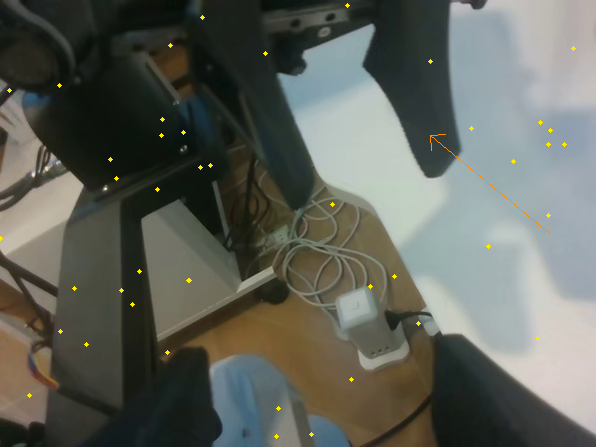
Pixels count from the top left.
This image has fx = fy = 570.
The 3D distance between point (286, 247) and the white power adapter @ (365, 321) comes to five hundred fourteen millimetres.
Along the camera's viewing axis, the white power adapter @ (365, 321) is one thousand ninety millimetres out.
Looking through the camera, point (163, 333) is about one thousand four hundred fifty-five millimetres away.
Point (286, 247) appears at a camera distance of one thousand five hundred sixty-one millimetres.
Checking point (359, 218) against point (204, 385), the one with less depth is point (204, 385).
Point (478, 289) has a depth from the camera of three hundred twenty-three millimetres.
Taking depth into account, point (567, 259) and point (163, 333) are one thousand two hundred seventy-three millimetres apart.
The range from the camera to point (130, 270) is four hundred thirty-six millimetres.
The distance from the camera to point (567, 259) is three hundred eleven millimetres.
